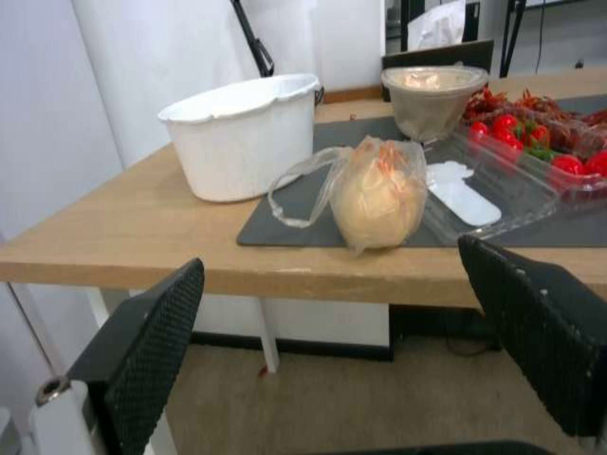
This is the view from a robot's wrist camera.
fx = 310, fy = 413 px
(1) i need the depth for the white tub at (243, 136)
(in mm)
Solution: Roughly 363 mm
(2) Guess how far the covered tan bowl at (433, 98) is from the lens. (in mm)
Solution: Roughly 388 mm
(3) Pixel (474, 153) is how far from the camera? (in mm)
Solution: Roughly 359 mm
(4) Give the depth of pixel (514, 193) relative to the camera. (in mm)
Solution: Roughly 284 mm
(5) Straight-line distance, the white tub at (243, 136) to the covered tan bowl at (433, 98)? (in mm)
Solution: Roughly 242 mm
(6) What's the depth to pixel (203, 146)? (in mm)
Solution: Roughly 372 mm
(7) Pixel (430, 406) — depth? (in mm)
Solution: Roughly 932 mm
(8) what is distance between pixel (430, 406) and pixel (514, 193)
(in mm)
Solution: Roughly 801 mm
